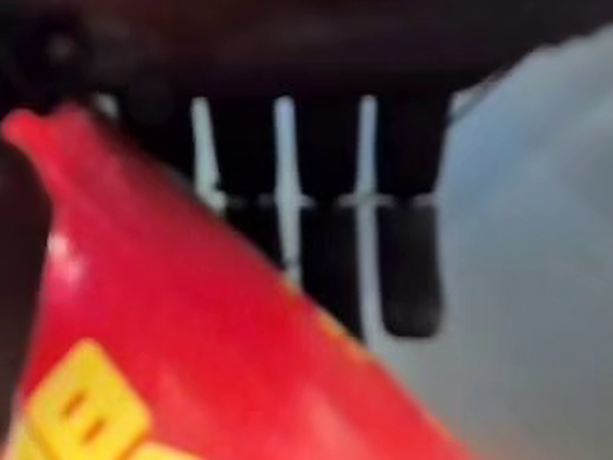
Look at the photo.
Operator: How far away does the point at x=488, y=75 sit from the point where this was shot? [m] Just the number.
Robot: 0.072
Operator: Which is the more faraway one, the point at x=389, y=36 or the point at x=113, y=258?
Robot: point at x=113, y=258
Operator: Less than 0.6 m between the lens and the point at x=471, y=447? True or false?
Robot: true
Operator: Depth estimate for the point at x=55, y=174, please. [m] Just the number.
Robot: 0.094
